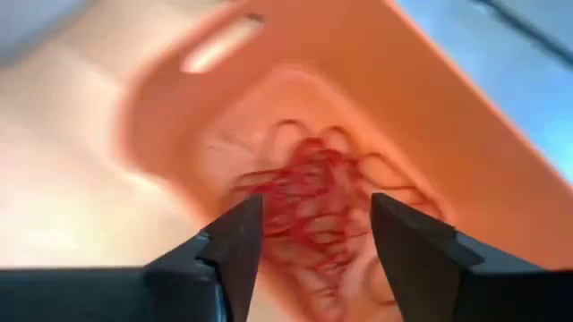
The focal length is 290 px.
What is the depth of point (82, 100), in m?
0.196
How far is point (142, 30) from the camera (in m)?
0.210
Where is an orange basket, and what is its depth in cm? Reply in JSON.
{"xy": [337, 65], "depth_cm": 20.1}
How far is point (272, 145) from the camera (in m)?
0.205
